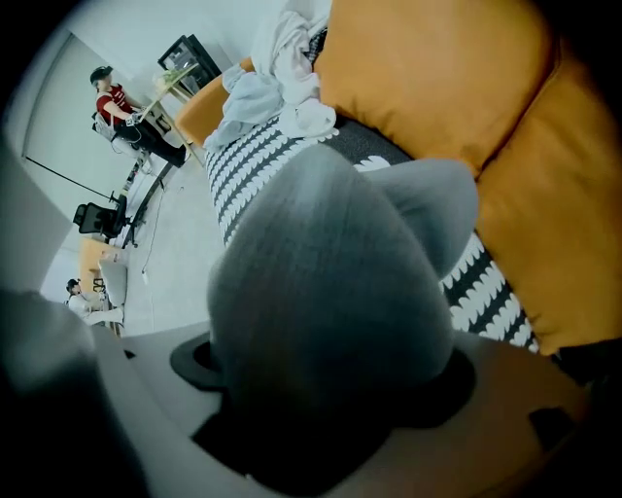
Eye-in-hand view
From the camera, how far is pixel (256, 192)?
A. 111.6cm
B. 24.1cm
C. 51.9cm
B.

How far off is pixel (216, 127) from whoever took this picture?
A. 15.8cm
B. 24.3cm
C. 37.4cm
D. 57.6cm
C.

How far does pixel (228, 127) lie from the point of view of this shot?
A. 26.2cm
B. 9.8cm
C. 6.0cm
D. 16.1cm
A.

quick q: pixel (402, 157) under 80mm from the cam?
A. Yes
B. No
B.

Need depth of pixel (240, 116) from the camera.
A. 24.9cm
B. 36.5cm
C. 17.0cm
A.

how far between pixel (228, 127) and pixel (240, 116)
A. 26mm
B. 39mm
B.

